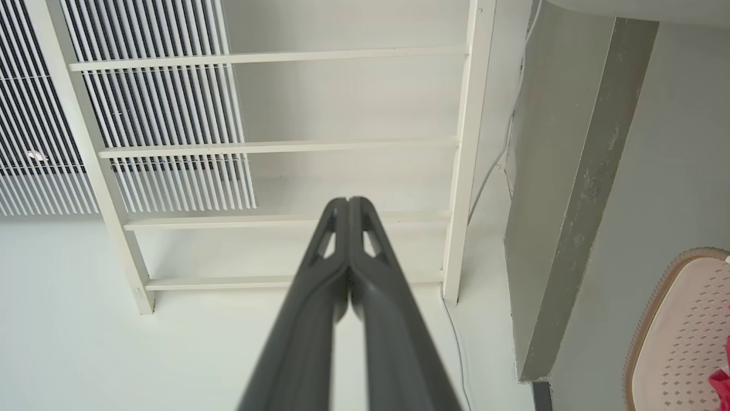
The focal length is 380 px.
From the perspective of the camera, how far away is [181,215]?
0.965m

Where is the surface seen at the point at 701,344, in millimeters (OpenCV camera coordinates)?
(410, 170, 485)

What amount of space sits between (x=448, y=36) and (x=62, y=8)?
0.866 metres

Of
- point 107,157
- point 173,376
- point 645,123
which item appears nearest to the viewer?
point 645,123

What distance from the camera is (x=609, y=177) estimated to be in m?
0.724

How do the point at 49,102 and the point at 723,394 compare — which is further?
the point at 49,102

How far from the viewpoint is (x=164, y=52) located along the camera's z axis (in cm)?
73.7

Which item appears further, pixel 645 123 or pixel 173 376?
pixel 173 376

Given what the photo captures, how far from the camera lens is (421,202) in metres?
1.157

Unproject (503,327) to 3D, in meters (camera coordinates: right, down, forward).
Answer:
(0.367, 0.324, 1.057)

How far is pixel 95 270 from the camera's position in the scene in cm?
104.0

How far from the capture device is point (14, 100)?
0.875 metres

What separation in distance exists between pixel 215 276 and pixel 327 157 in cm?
45.8

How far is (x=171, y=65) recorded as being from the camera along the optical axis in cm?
73.0

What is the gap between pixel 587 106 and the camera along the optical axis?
2.212ft

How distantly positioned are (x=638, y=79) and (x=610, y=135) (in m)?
0.101

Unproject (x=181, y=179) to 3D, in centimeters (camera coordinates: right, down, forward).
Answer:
(-45.8, -6.5, 91.5)

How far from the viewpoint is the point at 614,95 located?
0.643 meters

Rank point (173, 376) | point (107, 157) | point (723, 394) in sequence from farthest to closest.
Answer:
point (173, 376) > point (107, 157) > point (723, 394)

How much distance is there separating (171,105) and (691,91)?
0.931 meters

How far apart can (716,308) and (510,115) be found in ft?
2.128

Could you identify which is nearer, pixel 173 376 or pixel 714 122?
pixel 714 122

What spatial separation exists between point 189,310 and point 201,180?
376mm
